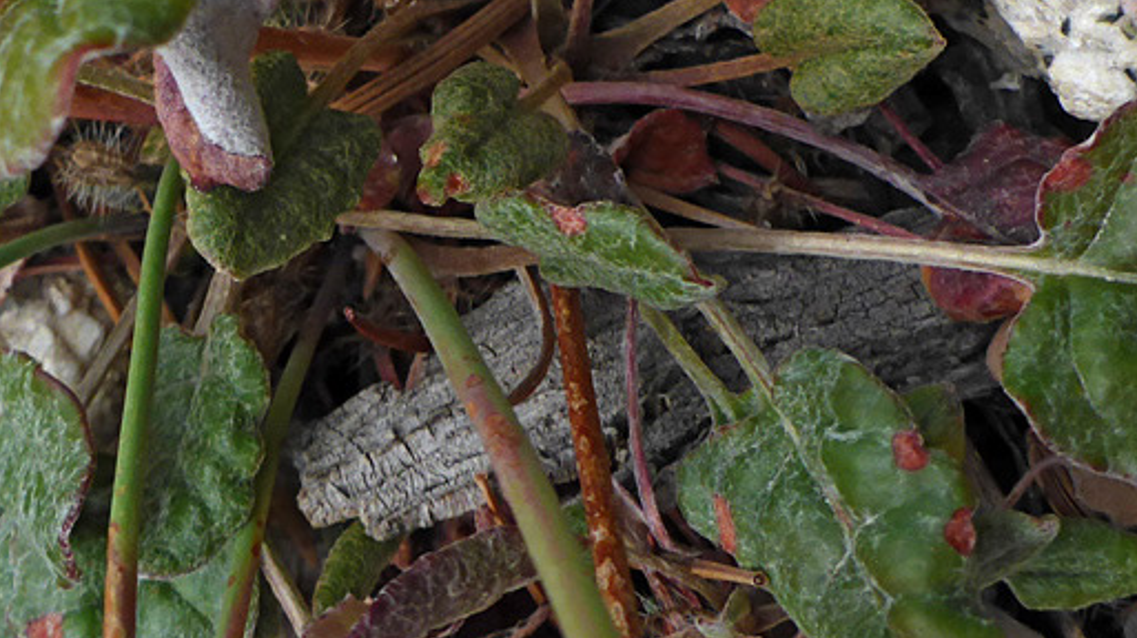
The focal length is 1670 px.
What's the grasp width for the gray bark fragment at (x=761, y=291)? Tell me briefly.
About 13 mm across.
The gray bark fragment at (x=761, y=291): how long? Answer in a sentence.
I'd say 48 mm.
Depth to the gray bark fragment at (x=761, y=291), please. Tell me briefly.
About 113 mm.
